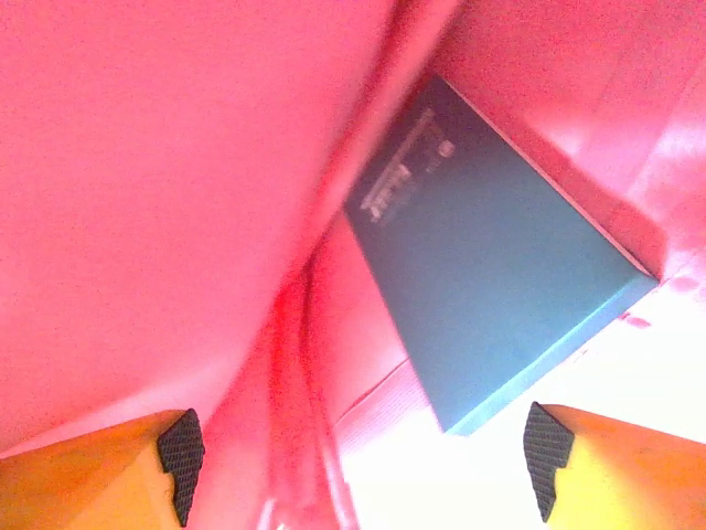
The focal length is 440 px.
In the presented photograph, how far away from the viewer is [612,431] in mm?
76

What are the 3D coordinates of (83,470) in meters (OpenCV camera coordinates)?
(-0.042, 0.031, 0.067)

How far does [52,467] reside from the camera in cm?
6.8

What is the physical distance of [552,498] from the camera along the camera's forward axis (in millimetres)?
82

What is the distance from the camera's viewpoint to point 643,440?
73 millimetres

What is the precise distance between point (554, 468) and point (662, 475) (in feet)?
0.07

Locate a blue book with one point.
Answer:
[485, 277]

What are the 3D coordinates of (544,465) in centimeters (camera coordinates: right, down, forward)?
(3.8, 3.9, 8.5)

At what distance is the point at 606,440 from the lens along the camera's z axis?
7.2 cm

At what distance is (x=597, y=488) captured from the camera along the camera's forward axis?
6.7cm

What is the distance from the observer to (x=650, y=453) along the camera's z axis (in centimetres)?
6.9

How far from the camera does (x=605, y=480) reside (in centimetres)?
6.4
